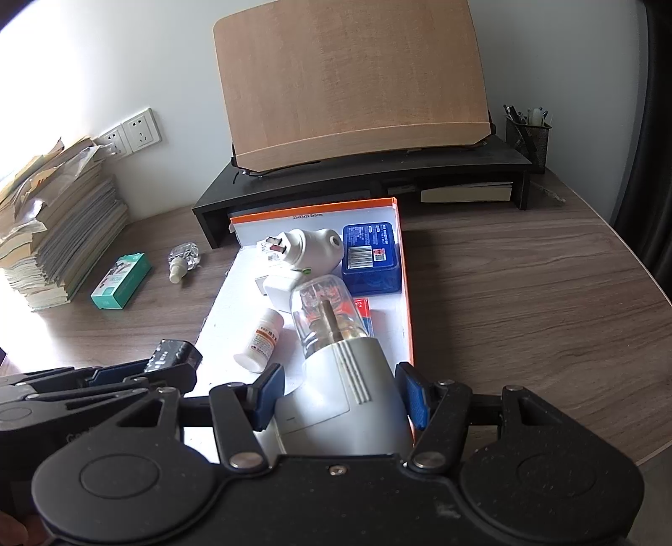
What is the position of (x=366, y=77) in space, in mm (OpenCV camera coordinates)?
(43, -309, 368)

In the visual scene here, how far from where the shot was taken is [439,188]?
0.413 m

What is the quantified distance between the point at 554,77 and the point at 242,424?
0.739 metres

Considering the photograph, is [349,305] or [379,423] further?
[349,305]

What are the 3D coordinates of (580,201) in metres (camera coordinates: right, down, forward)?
(0.412, -0.159, 0.396)

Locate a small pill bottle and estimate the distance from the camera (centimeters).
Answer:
[260, 340], 27.5 centimeters

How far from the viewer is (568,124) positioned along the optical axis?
1.523ft

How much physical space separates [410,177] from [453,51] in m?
0.220

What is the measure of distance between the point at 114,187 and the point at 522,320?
85.2cm

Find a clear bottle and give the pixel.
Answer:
[326, 312]

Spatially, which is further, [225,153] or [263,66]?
[225,153]

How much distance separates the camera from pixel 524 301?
0.286 m

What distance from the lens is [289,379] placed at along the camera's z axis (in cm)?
27.4

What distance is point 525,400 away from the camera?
78 mm

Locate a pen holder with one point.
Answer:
(528,135)

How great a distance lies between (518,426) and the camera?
64mm

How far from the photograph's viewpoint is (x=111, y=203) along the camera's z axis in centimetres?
59.7

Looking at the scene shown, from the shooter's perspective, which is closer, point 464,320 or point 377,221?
point 464,320

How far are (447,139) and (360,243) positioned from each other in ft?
0.715

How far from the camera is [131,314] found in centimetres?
39.3
